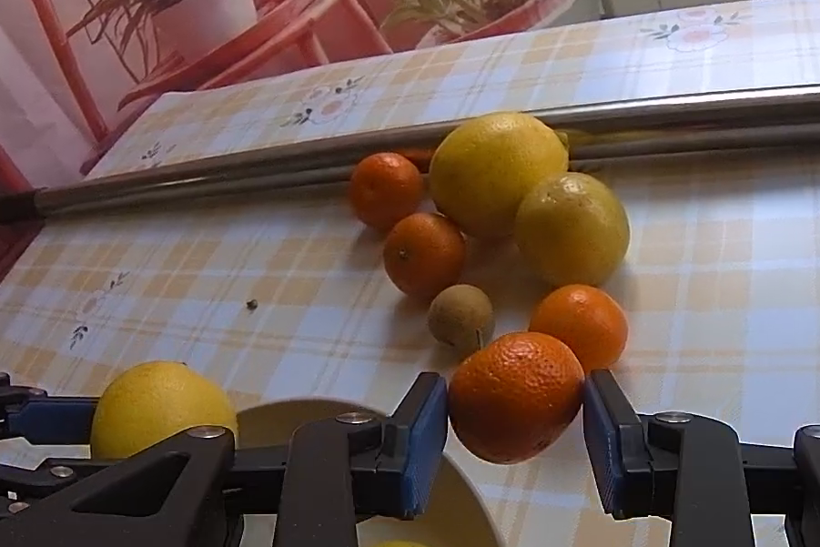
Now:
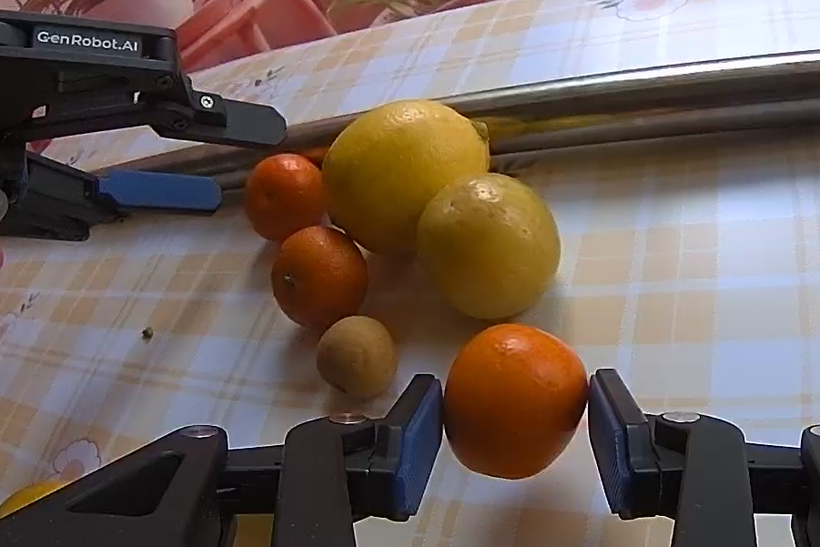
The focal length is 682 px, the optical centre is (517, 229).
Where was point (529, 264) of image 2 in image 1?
[607, 244]
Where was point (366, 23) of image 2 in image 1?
[423, 39]
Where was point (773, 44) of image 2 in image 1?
[800, 76]
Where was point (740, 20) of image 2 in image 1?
[773, 54]
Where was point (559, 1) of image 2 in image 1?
[615, 31]
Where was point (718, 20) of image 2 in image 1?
[754, 54]
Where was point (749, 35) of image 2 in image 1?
[780, 67]
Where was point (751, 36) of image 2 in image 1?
[781, 69]
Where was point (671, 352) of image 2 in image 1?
[716, 316]
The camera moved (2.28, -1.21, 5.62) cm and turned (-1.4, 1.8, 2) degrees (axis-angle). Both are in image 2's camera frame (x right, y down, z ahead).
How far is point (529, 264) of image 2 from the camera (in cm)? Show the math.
Match in image 1: (607, 244)
Lens distortion: small
Corrected for the turn = (607, 244) rotated by (1.4, -1.8, -2) degrees = (585, 225)
Parallax in x = 585 − 529 = 56 px
Pixels from centre = 585 − 517 = 68 px
Depth = (focal length × move right − pixels from centre × move ahead) ÷ parallax = (682 × 2.28 − 68 × 5.62) ÷ 56 = (1554.96 − 382.16) ÷ 56 = 1172.8 ÷ 56 = 20.9 cm
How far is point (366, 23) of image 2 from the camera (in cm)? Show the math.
Match in image 1: (423, 39)
Lens distortion: too large to triangulate
Depth by eye ≈ 95.2 cm
